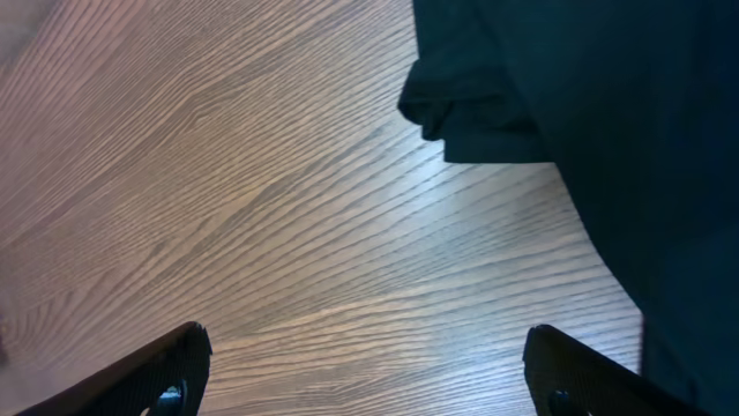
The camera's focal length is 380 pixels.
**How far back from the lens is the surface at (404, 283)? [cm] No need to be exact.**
30

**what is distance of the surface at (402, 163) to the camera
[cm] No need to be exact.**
28

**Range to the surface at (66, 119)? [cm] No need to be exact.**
40

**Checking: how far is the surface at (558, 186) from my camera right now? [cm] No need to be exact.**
24

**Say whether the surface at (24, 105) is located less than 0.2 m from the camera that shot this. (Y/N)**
N

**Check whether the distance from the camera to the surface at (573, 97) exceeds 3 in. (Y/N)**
Y

